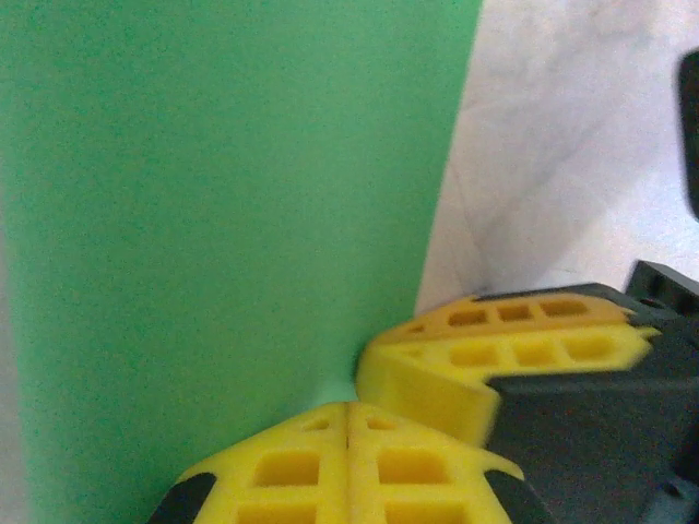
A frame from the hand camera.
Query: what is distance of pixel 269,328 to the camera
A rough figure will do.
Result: Approximately 9 cm.
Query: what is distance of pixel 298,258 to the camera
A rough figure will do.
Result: Approximately 9 cm.
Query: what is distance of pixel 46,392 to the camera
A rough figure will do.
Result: Approximately 7 cm.
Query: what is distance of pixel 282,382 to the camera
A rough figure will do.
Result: Approximately 10 cm.
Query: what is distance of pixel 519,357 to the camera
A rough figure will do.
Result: Approximately 10 cm.
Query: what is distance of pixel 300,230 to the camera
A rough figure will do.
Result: Approximately 9 cm.
